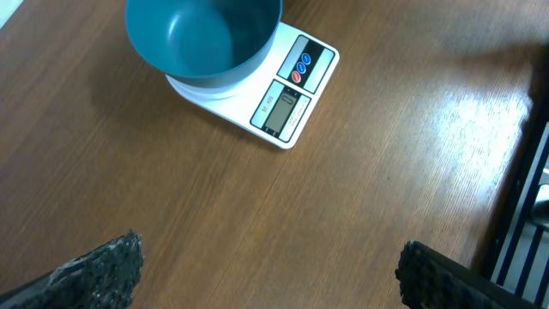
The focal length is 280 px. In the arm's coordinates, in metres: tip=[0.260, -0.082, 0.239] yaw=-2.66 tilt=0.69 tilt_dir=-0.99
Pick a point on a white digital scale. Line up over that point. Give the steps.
White digital scale: at (268, 103)
Spot straight below the gripper: (290, 229)
Error right in the picture ≈ -0.026 m
Error up in the picture ≈ 0.155 m
Picture right, in the arm's axes = (cos(yaw), sin(yaw)) = (cos(-2.66), sin(-2.66)) = (-0.886, -0.463)
Picture up, in the arm's axes = (-sin(yaw), cos(yaw)) = (0.463, -0.886)
Move = error right * picture right + error up * picture up = -0.026 * (-0.886, -0.463) + 0.155 * (0.463, -0.886) = (0.095, -0.125) m
New position = tip + move = (0.260, -0.082) + (0.095, -0.125) = (0.355, -0.207) m
Length of the move = sqrt(0.095^2 + (-0.125)^2) = 0.157 m
Lined up before moving (within 0.02 m)? 0.157 >= 0.02, so no
